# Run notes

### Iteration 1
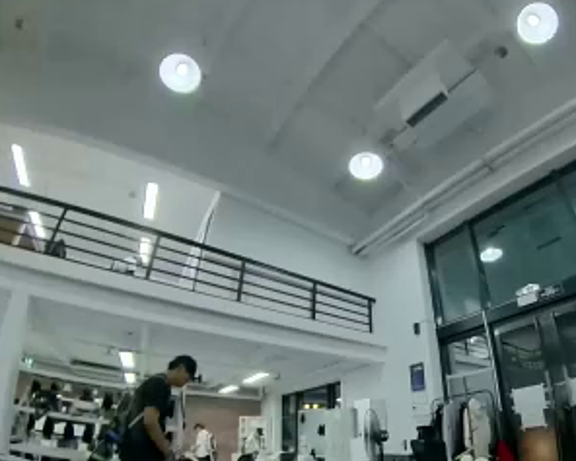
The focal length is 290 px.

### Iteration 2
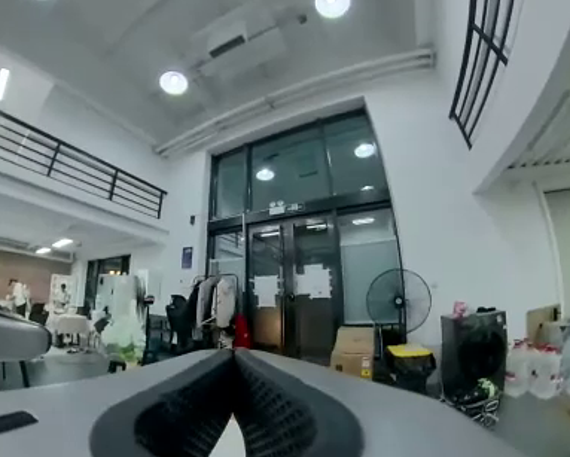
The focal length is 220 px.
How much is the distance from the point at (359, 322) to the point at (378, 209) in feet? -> Approx. 6.3ft.
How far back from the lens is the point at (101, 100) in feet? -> Approx. 12.5ft.
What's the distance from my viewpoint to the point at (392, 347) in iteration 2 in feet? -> Approx. 8.3ft.
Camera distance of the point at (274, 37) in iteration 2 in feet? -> Approx. 11.6ft.
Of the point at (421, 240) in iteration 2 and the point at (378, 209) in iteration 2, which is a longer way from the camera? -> The point at (378, 209) in iteration 2.
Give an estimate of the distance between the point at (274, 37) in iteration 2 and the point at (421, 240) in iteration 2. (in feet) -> Approx. 13.9ft.
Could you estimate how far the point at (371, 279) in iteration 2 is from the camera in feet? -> Approx. 12.1ft.
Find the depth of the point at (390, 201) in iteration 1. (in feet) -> Approx. 22.2ft.
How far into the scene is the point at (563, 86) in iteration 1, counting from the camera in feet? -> Approx. 11.4ft.
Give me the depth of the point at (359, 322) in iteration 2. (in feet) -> Approx. 11.6ft.
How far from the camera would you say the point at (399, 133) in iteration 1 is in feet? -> Approx. 16.2ft.
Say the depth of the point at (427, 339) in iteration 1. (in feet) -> Approx. 14.7ft.
